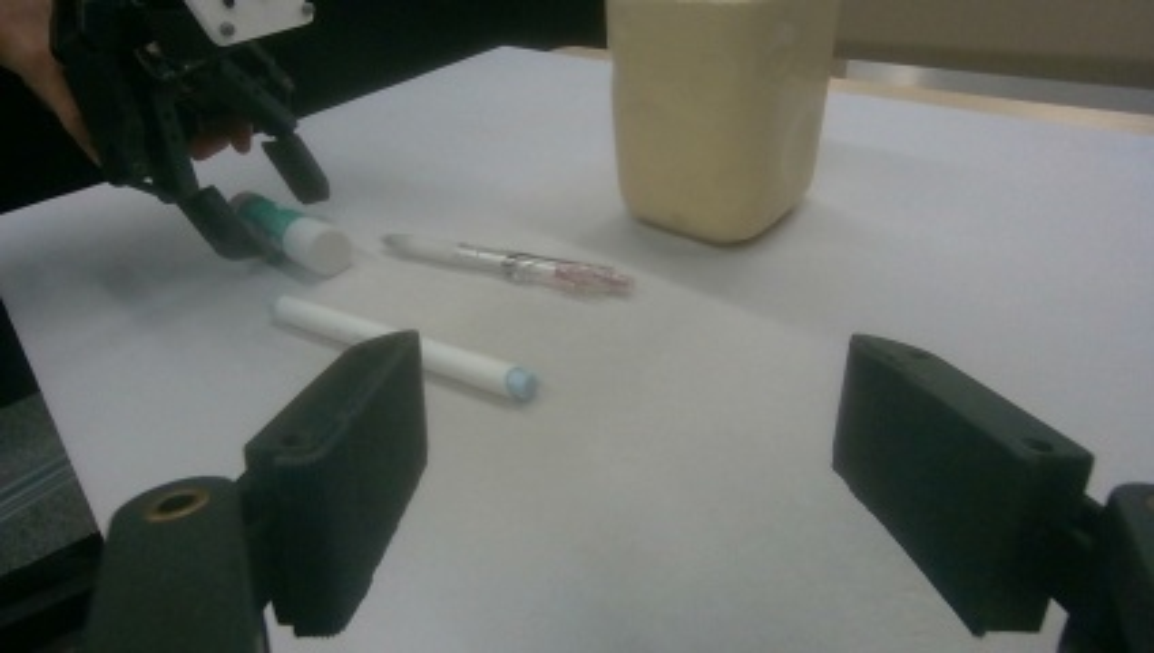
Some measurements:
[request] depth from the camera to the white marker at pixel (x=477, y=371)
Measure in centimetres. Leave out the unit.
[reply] 22.8
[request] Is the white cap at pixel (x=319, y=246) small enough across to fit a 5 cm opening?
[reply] Yes
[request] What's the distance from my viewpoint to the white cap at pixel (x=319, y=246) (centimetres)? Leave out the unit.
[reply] 30.3
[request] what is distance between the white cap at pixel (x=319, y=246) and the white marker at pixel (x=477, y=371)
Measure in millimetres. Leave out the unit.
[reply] 133
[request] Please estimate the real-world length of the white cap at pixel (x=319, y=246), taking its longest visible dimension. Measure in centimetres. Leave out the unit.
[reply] 3.7
